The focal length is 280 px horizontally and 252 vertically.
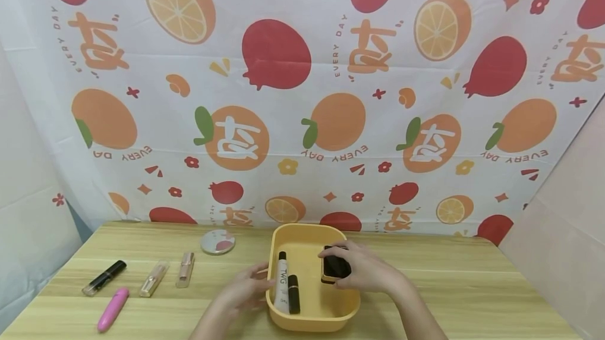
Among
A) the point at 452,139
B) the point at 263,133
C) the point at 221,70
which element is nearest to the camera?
the point at 221,70

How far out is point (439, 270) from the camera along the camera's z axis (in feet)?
2.113

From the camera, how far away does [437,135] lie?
60.2 centimetres

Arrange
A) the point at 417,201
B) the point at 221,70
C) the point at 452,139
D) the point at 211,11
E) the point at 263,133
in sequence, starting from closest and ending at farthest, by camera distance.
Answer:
the point at 211,11
the point at 221,70
the point at 263,133
the point at 452,139
the point at 417,201

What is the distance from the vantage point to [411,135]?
0.584 meters

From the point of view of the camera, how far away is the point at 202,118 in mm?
518

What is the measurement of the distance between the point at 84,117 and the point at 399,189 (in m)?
0.674

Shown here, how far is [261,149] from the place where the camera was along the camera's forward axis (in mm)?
570

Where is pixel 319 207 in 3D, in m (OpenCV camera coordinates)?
(0.041, 0.102, 0.678)

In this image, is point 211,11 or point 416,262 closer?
point 211,11

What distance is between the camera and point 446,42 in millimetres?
478

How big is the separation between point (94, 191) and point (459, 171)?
834 millimetres

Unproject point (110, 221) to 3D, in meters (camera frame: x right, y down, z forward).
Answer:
(-0.455, 0.135, 0.662)

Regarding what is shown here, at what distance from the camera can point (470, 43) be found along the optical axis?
48.9 centimetres

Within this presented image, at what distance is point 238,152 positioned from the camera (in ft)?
1.864

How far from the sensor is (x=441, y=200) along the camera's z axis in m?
0.717

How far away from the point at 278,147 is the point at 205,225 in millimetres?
308

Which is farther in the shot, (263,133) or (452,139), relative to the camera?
(452,139)

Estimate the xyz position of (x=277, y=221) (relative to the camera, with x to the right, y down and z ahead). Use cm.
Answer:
(-6.2, 14.1, 69.3)

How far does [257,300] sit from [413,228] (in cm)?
46.6

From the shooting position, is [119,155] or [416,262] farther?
[416,262]

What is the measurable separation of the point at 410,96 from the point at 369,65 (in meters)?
0.110

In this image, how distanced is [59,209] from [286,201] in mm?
453
